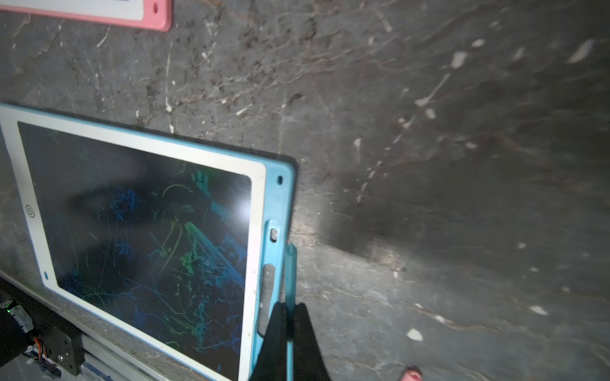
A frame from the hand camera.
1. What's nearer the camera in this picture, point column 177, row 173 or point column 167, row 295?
point column 177, row 173
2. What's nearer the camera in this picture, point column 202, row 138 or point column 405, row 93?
point column 405, row 93
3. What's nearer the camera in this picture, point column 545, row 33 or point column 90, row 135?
point column 545, row 33
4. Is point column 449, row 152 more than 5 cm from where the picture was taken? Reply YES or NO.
YES
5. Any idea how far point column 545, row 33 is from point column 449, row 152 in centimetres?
approx. 4.7 cm
